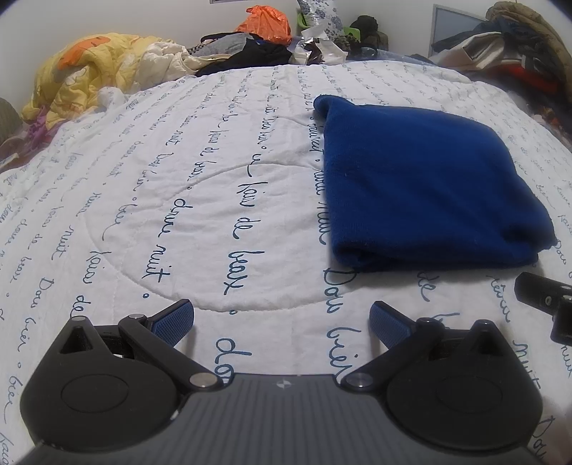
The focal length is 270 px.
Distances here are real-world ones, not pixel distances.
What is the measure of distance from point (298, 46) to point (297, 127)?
25.09 inches

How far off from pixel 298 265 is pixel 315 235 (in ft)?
0.100

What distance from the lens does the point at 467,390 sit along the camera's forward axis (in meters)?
0.046

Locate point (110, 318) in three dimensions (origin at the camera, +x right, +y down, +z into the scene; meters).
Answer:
(-0.125, 0.056, 0.159)

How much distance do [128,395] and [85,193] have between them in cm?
32.5

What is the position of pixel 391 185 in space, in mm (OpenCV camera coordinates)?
(84, -42, 190)

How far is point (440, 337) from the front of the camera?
75 mm

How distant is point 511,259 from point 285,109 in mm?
361

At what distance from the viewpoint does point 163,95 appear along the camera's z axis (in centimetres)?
52.9

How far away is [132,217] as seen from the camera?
0.755 feet

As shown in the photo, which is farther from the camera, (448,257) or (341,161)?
(341,161)

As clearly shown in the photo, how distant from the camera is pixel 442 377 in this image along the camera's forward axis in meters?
0.053

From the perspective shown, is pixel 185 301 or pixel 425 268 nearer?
pixel 185 301

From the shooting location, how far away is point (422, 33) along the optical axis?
1.667 metres

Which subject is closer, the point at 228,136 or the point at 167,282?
the point at 167,282

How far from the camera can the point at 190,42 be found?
1620 millimetres

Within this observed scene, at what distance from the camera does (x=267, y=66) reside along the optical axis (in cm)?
68.3

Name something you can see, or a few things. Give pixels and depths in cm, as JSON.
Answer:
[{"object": "dark blue garment", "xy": [422, 186], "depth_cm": 18.8}, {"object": "white quilt", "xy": [200, 214], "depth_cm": 22.6}, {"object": "orange bag", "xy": [265, 21], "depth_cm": 115.3}]
